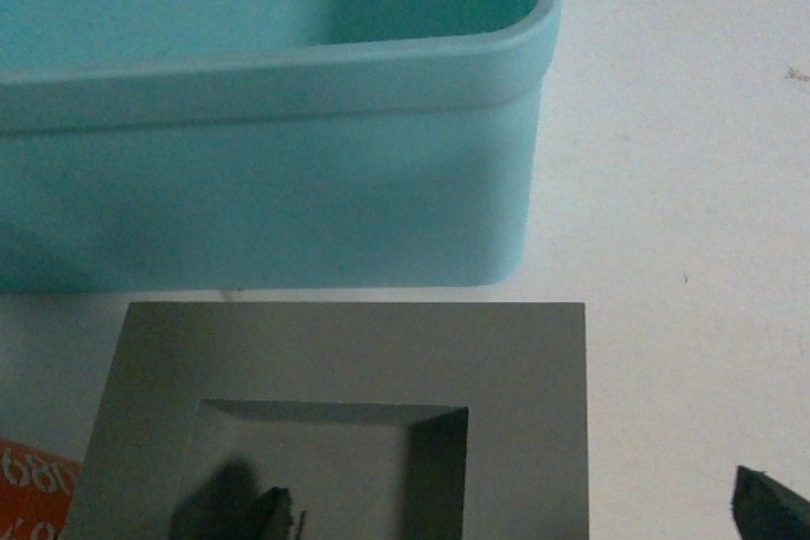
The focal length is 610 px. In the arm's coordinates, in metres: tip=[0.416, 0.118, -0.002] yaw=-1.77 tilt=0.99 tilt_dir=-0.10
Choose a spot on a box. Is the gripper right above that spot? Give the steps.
Box: pixel (203, 134)
Spot straight below the gripper: (486, 494)
Offset right in the image ≈ -0.057 m
Offset up in the image ≈ 0.076 m
Image right, in the arm's axes = (cos(yaw), sin(yaw)) = (cos(-1.77), sin(-1.77)) = (-0.198, -0.980)
Image up, in the arm's axes = (-sin(yaw), cos(yaw)) = (0.980, -0.198)
Move = offset right × image right + offset up × image up = -0.057 × (-0.198, -0.980) + 0.076 × (0.980, -0.198) = (0.086, 0.041) m
Target = tip + move = (0.416, 0.118) + (0.086, 0.041) = (0.502, 0.159) m
Distance to move = √(0.086² + 0.041²) = 0.095 m
Lined up (within 0.02 m)? 0.095 ≥ 0.02, so no
